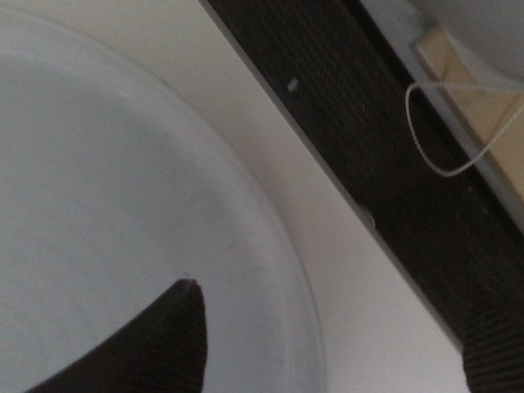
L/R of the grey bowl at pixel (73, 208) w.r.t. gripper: Left
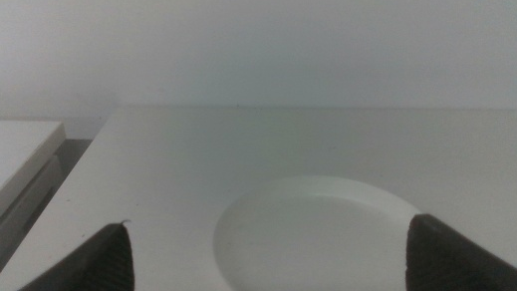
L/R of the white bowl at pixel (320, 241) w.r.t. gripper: Right
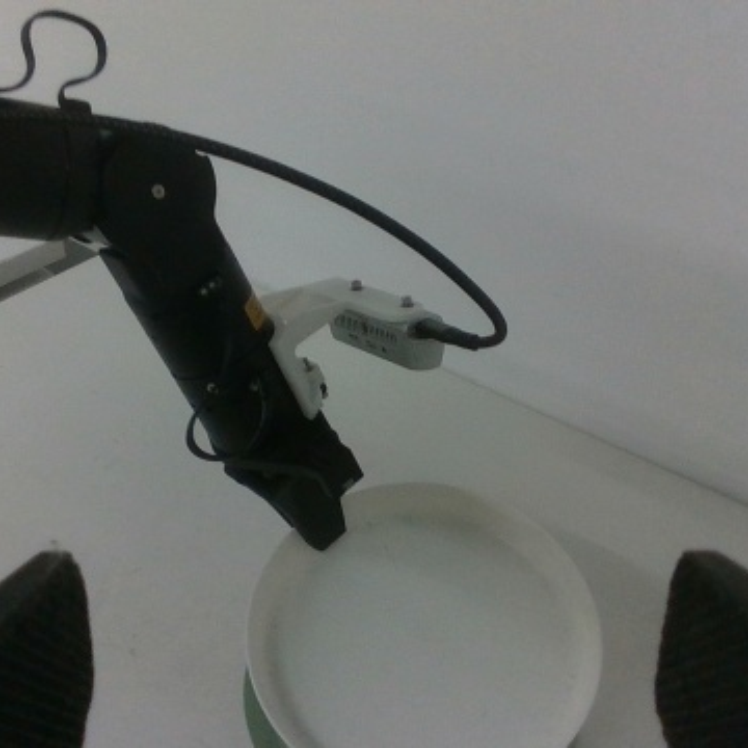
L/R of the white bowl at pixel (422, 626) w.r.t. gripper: Right
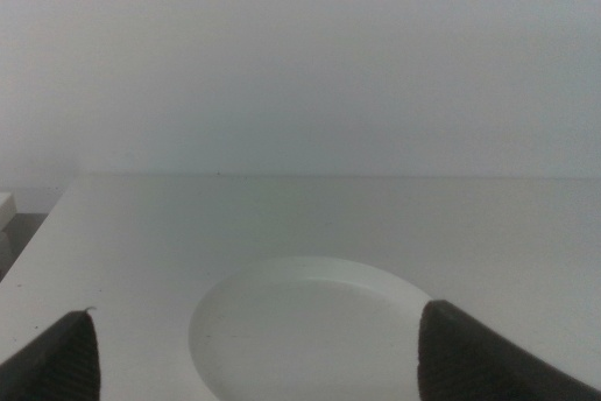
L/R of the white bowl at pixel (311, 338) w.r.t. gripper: Right
